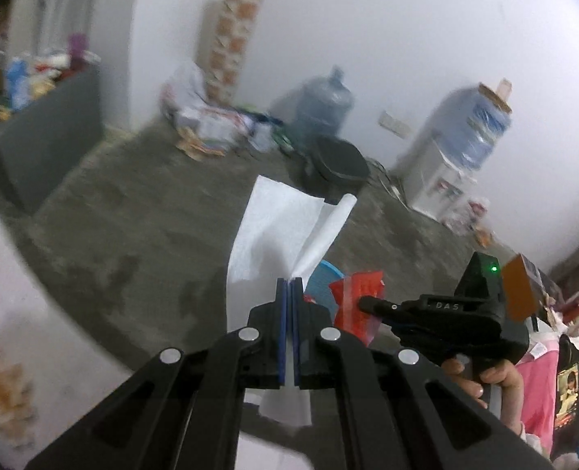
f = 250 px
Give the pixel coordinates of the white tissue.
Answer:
(273, 226)
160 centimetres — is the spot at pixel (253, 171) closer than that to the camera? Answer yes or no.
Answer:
yes
